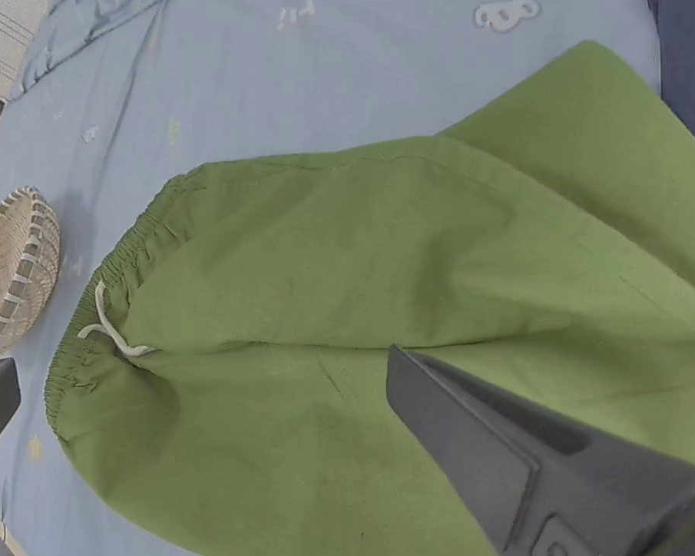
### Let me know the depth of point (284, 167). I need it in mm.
314 millimeters

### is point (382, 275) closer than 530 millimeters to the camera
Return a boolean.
True

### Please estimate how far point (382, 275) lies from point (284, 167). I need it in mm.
146 millimeters

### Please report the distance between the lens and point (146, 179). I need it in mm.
422 millimeters

